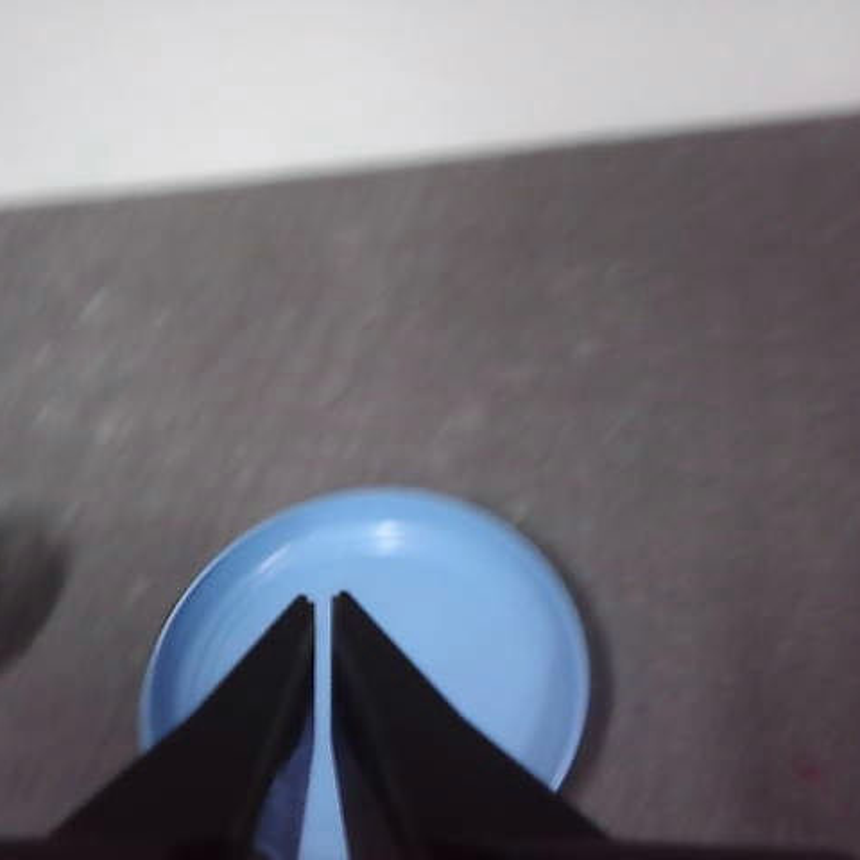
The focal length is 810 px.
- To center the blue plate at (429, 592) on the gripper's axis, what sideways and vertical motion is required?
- right by 2.1 inches; down by 5.9 inches
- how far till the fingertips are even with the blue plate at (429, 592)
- 9.4 inches
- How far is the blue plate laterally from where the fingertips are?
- right by 2.1 inches
